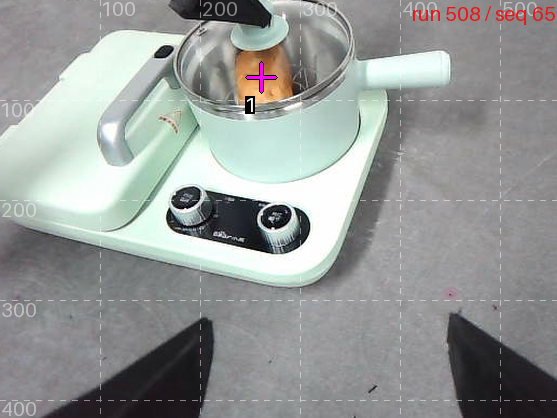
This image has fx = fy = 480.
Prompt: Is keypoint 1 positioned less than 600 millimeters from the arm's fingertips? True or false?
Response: True.

